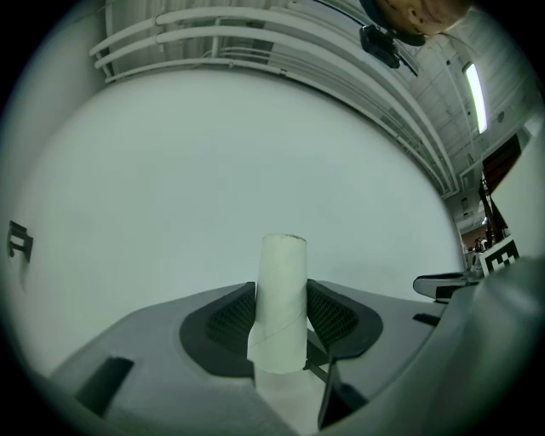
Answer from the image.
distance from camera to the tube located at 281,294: 0.098 m
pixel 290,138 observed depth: 0.392 m
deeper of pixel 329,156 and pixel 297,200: pixel 329,156
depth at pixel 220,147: 0.302 m
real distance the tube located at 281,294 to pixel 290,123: 0.564 m
